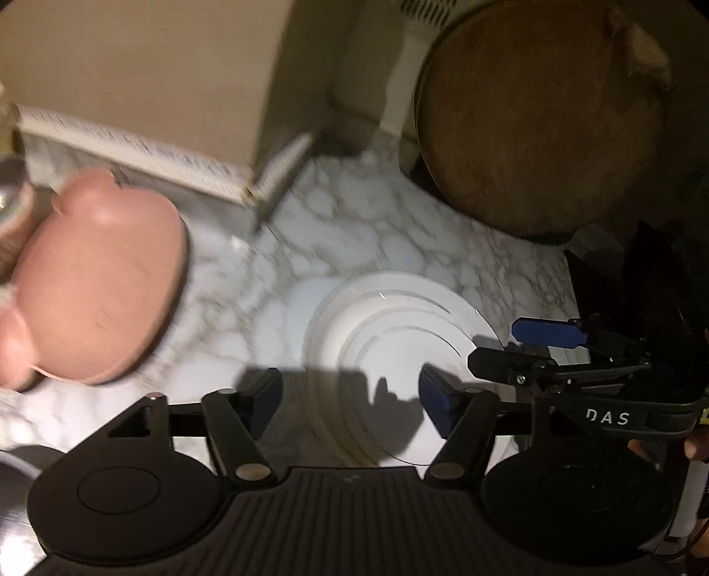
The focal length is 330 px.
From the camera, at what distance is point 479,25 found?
23.8 centimetres

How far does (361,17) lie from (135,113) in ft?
0.96

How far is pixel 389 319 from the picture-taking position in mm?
307

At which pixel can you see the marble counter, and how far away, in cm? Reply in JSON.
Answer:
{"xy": [355, 231], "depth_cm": 37.3}

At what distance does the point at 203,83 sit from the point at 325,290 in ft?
0.71

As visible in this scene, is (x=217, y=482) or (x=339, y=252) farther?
(x=339, y=252)

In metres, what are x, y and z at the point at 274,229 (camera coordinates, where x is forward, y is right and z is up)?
(0.333, -0.080, 0.066)

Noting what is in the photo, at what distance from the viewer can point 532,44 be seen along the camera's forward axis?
0.24 meters

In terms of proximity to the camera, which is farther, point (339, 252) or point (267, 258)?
point (339, 252)

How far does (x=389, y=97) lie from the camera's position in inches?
15.74

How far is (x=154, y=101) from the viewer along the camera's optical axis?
214 mm

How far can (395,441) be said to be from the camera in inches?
9.96

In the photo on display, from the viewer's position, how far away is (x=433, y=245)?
0.41 m

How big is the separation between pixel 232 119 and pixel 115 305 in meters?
0.18

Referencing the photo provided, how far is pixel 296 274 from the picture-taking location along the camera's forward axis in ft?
1.02

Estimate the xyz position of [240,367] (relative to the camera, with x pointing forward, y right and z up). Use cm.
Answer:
(24.6, -8.7, -5.8)

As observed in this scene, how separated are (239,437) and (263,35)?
8.98 inches

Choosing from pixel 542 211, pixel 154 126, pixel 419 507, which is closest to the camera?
pixel 419 507
